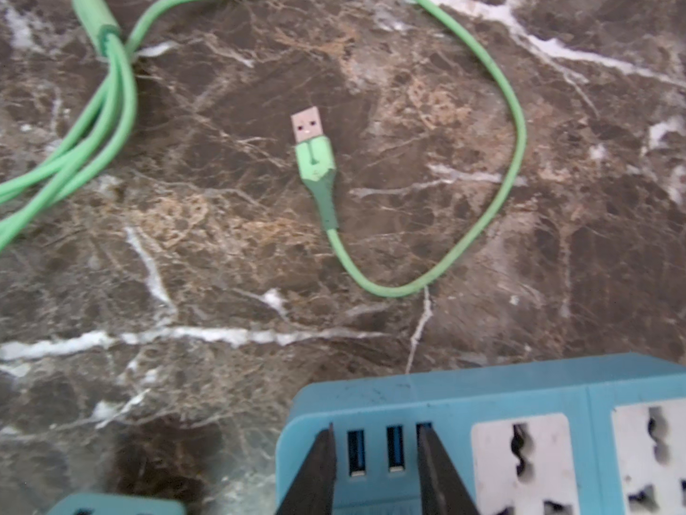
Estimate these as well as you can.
Looking at this photo, what's the depth of the green USB plug seen at (x=311, y=144)? Roughly is fine.
13 cm.
Move the jaws to point at the green USB plug seen at (x=311, y=144): how far each way? Roughly is fine.
Left 3 cm / up 6 cm.
